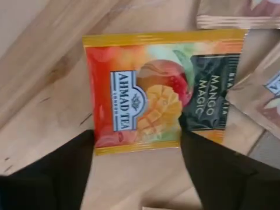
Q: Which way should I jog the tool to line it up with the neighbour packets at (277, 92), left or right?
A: right
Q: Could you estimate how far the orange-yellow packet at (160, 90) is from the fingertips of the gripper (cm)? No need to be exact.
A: 4cm
